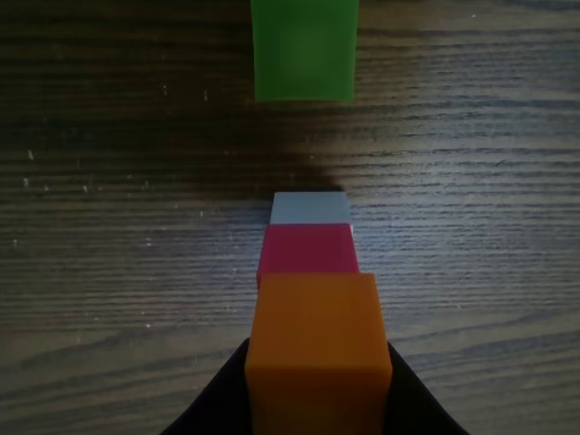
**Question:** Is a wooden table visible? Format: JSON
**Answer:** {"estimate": true}

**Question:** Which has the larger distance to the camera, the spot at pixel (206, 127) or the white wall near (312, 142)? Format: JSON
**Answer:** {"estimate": null}

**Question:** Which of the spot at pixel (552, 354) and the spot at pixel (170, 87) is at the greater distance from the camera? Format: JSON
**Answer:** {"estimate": "spot at pixel (552, 354)"}

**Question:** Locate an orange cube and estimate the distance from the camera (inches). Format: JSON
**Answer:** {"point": [319, 352], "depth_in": 2.9}

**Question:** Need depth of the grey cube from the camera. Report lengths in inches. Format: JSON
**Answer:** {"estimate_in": 5.1}

